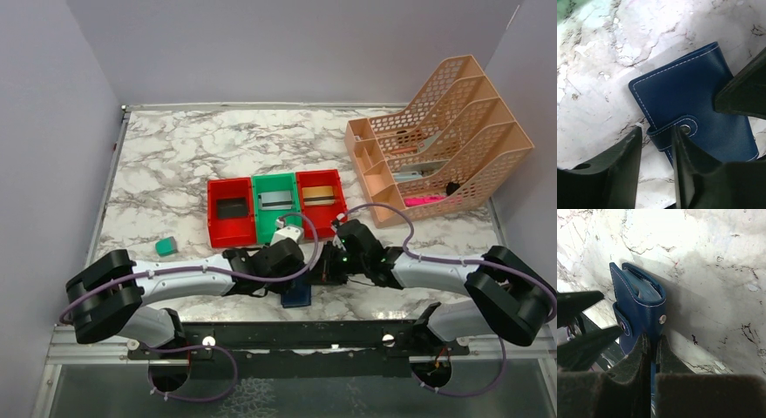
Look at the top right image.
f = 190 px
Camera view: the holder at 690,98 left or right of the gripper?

Right

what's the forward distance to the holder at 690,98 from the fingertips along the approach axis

Around 1.6 cm

